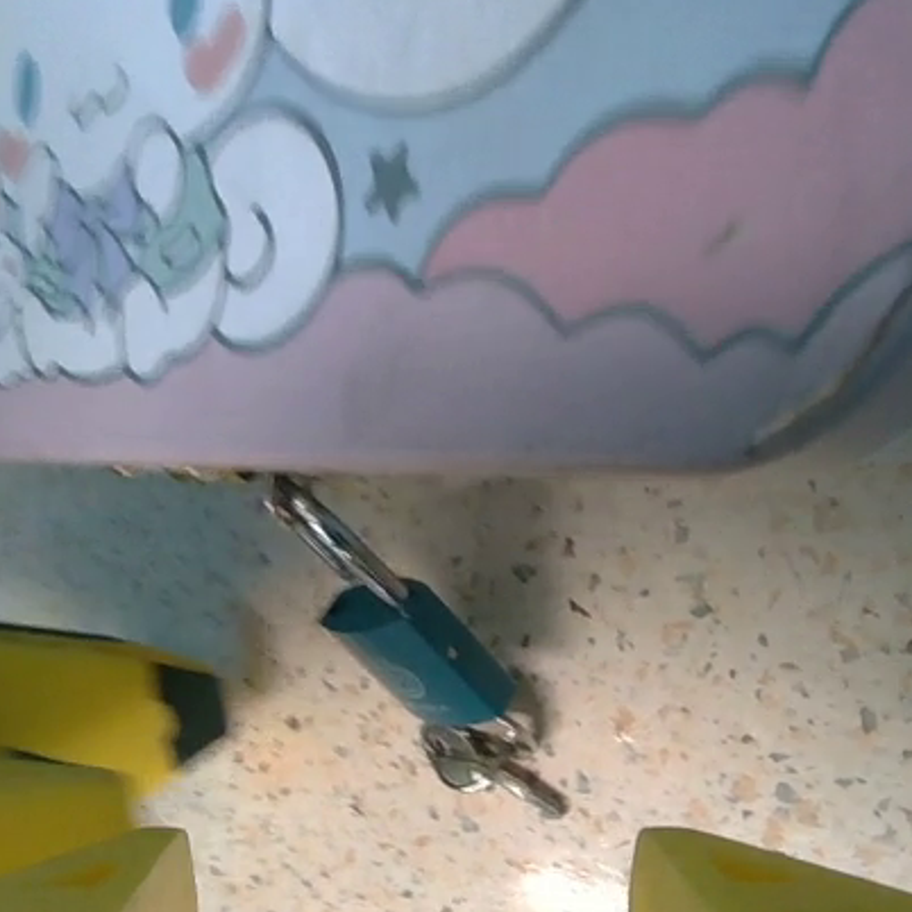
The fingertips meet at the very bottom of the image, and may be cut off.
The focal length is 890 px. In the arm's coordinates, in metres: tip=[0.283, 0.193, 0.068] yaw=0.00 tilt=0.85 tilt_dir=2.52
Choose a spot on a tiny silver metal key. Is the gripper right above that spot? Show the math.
Tiny silver metal key: at (486, 772)
Where the gripper would land: (667, 765)
Gap right in the picture ~ -0.033 m
Gap up in the picture ~ -0.006 m
Picture right, in the arm's axes = (cos(yaw), sin(yaw)) = (cos(0.00), sin(0.00)) = (1.000, 0.000)
Picture up, in the arm's axes = (-sin(yaw), cos(yaw)) = (0.000, 1.000)
Move = gap right * picture right + gap up * picture up = -0.033 * (1.000, 0.000) + (-0.006) * (0.000, 1.000) = (-0.033, -0.006) m
Target = tip + move = (0.283, 0.193) + (-0.033, -0.006) = (0.250, 0.187) m
Distance to move = sqrt((-0.033)**2 + (-0.006)**2) = 0.034 m
Lined up (within 0.02 m)? 0.034 >= 0.02, so no
